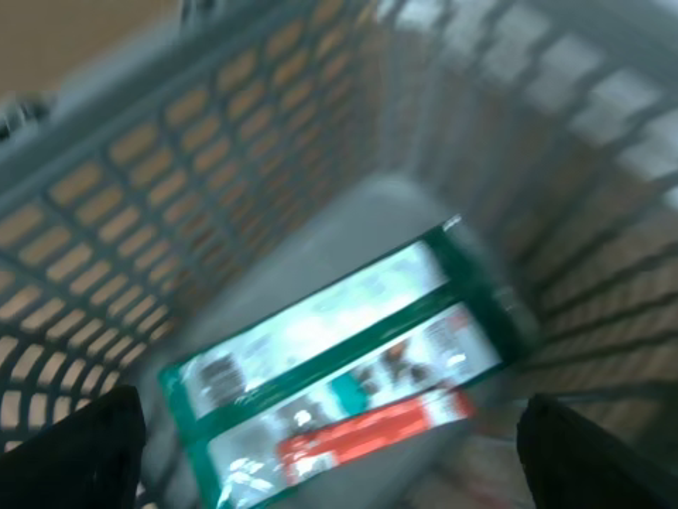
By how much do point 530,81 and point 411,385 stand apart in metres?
0.249

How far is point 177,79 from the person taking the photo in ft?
0.792

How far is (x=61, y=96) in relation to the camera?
21.1 cm

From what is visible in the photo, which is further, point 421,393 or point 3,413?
point 421,393

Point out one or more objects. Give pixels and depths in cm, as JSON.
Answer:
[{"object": "white packet", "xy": [348, 375], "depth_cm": 39.4}]

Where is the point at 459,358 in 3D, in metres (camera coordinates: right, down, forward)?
(0.104, 0.090, 0.398)

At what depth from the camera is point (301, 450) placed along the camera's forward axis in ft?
1.239

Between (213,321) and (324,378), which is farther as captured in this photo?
(213,321)

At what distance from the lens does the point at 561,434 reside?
0.257 feet

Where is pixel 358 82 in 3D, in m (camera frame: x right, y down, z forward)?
(0.015, -0.132, 0.353)

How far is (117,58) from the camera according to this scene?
22.0cm

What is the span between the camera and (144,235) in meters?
0.303

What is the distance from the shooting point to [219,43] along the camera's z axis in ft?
0.804

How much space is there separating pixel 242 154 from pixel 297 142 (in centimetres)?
5.3

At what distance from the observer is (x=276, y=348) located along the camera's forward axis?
16.23 inches

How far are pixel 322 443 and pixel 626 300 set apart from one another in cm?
24.9

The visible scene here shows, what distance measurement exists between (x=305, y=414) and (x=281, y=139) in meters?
0.225

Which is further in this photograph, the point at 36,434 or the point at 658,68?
the point at 36,434
